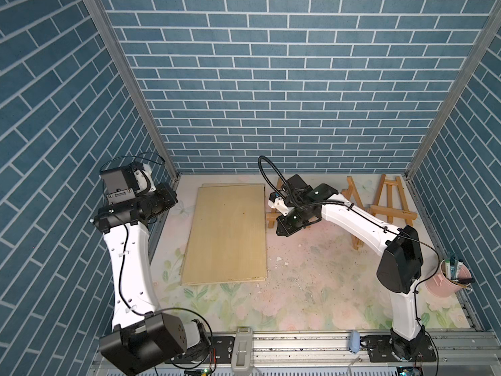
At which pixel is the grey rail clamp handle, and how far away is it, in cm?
(242, 341), 73.9 cm
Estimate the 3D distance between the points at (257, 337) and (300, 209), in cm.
45.6
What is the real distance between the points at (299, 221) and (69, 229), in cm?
61.6
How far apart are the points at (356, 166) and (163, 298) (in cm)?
100.5
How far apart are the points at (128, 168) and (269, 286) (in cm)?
58.8
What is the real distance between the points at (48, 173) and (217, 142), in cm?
62.6
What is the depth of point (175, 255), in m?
0.96
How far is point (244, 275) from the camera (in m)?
0.88
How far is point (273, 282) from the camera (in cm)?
88.9
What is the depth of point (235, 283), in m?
0.89
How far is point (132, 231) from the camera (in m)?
0.46
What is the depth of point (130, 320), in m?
0.39
